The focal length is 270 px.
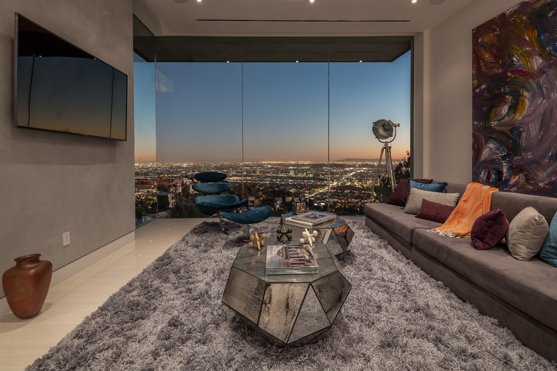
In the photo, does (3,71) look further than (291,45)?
No

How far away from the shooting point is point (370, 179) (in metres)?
5.00

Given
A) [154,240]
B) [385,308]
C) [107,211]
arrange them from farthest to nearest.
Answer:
[154,240] > [107,211] > [385,308]

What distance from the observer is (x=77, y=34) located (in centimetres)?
250

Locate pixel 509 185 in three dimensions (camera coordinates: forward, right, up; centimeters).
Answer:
(296, 258, 0)

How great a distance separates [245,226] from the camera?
4090 mm

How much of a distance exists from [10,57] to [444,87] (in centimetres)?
499

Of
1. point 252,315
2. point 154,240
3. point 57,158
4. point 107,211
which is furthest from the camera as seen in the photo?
point 154,240

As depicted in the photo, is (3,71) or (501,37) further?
(501,37)

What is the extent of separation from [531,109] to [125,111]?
4435mm

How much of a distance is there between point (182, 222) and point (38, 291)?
2.91 meters

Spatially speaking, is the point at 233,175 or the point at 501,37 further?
the point at 233,175

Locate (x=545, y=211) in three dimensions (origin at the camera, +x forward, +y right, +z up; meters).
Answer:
(1.90, 1.91, -0.18)

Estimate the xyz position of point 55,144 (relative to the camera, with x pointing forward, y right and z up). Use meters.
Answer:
(2.26, -1.90, 0.35)

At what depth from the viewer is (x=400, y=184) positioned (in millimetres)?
3904

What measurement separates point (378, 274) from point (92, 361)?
2016 millimetres

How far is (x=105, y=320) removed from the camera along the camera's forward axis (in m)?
1.65

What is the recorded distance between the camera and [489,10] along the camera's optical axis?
10.6 ft

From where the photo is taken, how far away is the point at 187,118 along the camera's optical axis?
4902 millimetres

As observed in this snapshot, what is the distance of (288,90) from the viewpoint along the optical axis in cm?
493

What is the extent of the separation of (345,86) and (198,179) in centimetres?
313

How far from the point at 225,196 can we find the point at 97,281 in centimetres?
234

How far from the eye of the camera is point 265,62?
489 centimetres
